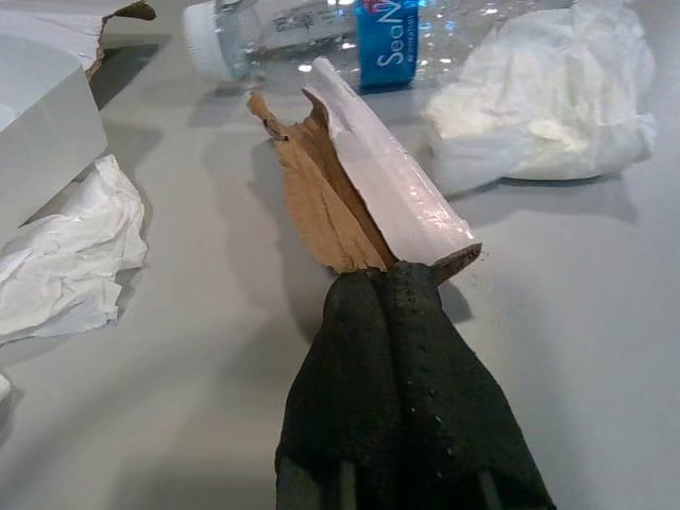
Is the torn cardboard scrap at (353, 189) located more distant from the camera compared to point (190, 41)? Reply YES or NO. NO
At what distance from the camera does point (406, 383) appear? Depth: 6.2 centimetres.
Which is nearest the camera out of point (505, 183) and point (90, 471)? Point (90, 471) is nearer.
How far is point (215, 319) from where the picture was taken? I'd say 10.7 centimetres.
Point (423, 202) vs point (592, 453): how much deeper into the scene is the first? It's 3.3 centimetres farther away.
